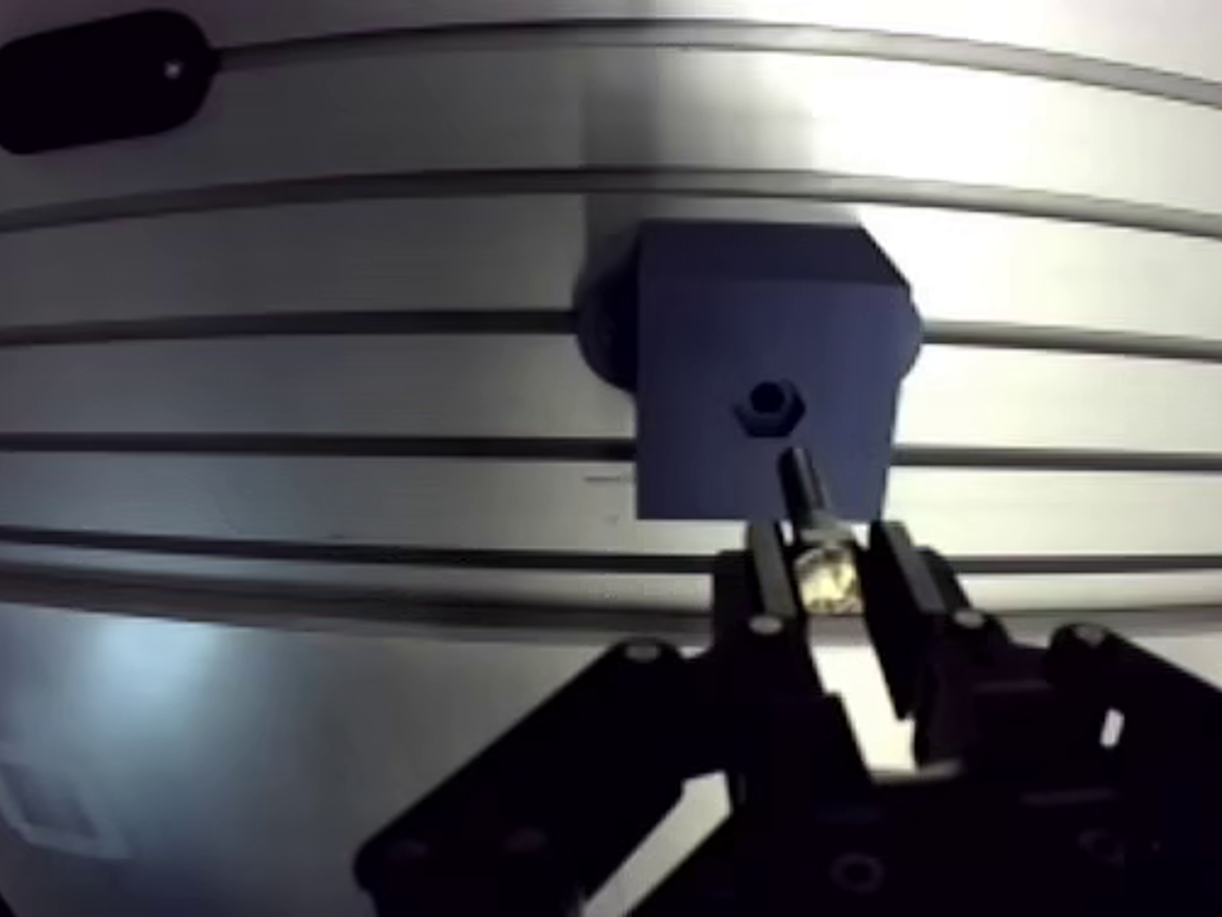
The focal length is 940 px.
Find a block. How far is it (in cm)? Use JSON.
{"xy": [767, 367], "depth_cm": 25.4}
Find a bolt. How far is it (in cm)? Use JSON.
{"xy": [803, 496], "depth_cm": 19.2}
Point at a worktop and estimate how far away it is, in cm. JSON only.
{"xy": [245, 267], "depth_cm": 31.2}
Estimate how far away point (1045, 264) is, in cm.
30.8
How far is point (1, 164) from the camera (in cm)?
28.9
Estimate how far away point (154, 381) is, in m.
0.334
